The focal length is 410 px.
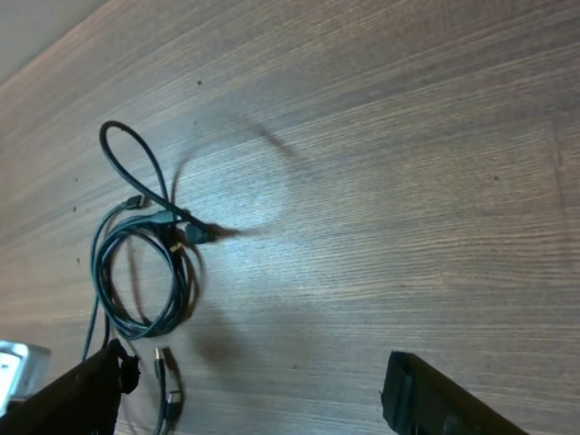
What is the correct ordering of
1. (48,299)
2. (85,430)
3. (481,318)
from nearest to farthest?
(85,430), (481,318), (48,299)

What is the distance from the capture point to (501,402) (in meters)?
0.283

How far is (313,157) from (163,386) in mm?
288

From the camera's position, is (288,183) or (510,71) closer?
(510,71)

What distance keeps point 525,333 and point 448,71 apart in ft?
0.605

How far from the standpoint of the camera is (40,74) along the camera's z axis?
1.848 feet

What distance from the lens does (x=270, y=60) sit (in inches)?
14.67

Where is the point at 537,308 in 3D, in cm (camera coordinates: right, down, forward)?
(15.7, 5.8, 27.3)

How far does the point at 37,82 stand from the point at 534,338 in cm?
65.7

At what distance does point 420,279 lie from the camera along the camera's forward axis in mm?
308

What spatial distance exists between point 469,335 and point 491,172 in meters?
0.112

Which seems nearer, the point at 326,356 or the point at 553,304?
the point at 553,304

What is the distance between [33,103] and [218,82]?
13.68 inches

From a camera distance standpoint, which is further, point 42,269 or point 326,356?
point 42,269

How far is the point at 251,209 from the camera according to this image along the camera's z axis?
382 millimetres

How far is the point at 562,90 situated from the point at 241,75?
25.3cm

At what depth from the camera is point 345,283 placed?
337 millimetres

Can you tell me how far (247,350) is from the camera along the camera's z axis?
384 millimetres

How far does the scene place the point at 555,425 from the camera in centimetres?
26.8

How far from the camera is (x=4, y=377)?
299 millimetres

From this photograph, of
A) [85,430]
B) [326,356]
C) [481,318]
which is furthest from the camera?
[326,356]

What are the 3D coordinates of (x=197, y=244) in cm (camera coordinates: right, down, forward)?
(-9.4, 2.8, 41.4)

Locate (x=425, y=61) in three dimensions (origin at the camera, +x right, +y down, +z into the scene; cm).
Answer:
(9.8, -11.3, 30.7)
